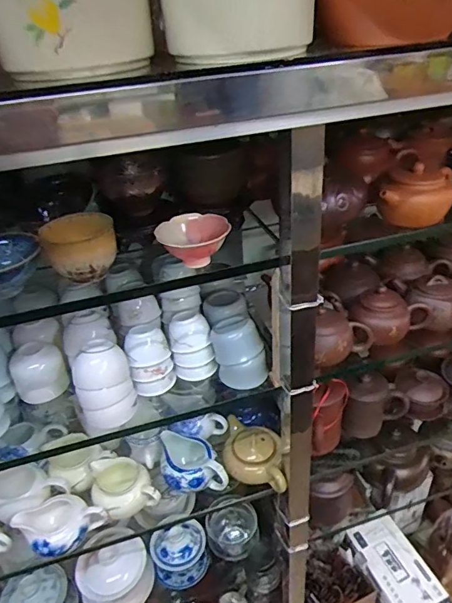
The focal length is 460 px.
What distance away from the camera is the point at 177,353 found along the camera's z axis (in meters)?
0.566

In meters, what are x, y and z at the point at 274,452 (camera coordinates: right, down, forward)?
(0.070, 0.217, 0.661)

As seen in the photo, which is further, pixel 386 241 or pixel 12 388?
pixel 12 388

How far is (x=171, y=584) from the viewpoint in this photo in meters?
0.705

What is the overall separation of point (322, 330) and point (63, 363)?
0.318 metres

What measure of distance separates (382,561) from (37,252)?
37.96 inches

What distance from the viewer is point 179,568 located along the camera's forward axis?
690 millimetres

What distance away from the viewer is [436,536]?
1.004 metres

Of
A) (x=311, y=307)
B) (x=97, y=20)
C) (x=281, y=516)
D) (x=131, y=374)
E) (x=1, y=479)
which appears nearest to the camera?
(x=97, y=20)

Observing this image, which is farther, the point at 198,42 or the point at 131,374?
the point at 131,374

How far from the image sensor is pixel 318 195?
1.350 ft

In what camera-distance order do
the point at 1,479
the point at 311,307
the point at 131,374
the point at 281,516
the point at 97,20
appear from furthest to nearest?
the point at 281,516 > the point at 1,479 > the point at 131,374 > the point at 311,307 > the point at 97,20

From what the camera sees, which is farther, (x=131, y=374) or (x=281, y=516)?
(x=281, y=516)

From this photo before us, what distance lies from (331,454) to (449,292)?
0.306 metres

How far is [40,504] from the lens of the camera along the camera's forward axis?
2.000ft

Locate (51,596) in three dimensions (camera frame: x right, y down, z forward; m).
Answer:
(-0.248, 0.417, 0.650)

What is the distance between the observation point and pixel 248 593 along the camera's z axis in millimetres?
956

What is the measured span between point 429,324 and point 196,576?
516 mm

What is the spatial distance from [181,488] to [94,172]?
0.426m

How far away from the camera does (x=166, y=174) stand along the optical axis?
47.5cm

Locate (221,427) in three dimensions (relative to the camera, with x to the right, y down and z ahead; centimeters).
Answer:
(-0.6, 19.7, 71.8)

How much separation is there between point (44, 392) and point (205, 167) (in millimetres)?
329

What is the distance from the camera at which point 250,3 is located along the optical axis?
0.304 m
